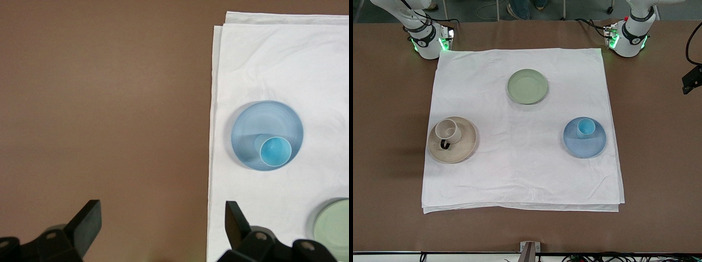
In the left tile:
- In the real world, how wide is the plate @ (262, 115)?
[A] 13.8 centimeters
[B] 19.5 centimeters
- B
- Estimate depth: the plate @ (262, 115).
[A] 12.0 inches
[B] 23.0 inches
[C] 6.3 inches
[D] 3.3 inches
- B
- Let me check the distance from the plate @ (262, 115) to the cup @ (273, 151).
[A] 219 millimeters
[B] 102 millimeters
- B
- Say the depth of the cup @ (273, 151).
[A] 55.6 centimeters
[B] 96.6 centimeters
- A
